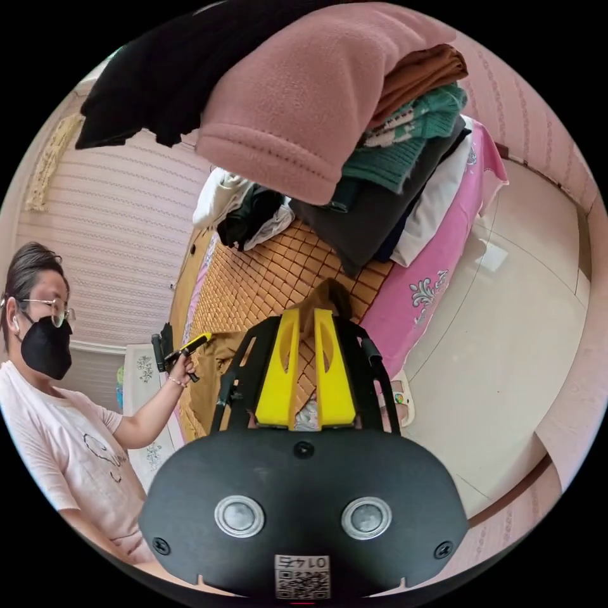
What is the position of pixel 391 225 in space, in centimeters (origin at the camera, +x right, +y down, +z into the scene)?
(10.7, -10.6, 18.9)

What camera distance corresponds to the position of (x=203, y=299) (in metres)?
0.802

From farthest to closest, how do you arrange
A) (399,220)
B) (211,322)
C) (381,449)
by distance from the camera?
(211,322) > (399,220) > (381,449)

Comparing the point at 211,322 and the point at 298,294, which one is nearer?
the point at 298,294

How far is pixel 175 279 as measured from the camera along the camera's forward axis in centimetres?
153.8

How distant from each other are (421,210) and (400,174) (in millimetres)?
86

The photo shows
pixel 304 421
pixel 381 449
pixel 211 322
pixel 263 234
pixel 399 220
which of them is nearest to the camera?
pixel 381 449

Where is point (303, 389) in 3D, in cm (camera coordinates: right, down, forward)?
(-0.2, 14.8, 32.0)

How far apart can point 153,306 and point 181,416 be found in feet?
3.914

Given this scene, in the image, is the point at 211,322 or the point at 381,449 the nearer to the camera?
the point at 381,449

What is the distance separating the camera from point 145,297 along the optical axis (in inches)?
54.84

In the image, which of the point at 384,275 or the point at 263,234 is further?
the point at 263,234

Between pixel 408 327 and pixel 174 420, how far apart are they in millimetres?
1875

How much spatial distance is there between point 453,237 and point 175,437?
1998 mm

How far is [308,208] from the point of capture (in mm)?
251

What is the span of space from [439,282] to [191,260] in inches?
57.19

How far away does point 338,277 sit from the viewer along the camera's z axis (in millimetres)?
296

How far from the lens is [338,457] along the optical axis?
0.136 ft

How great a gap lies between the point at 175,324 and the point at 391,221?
1680 mm

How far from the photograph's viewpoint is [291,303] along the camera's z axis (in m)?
0.371

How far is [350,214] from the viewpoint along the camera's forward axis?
20.6 centimetres

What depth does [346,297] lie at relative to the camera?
0.274 m

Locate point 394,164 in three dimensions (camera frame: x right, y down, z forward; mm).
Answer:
(92, -150, 131)
